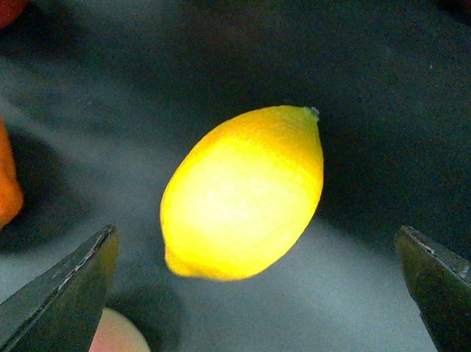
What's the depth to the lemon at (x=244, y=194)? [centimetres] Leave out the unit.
12.1
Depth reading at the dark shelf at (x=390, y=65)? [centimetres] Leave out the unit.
22.0
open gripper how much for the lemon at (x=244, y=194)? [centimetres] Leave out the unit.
6.9
